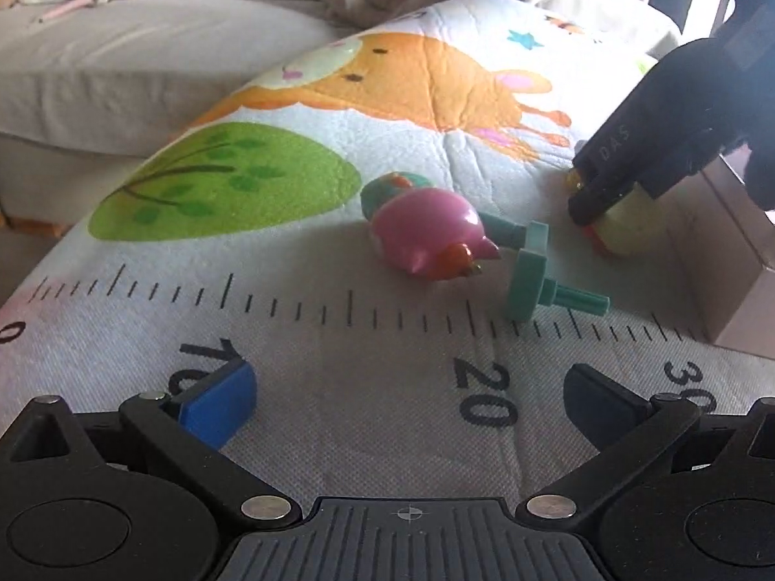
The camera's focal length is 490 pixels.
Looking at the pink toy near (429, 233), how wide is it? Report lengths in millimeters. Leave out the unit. 47
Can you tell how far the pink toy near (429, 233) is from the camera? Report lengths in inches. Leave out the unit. 7.7
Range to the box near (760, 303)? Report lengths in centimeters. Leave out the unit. 19.0
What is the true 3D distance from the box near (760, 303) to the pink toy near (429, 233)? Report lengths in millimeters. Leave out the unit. 166
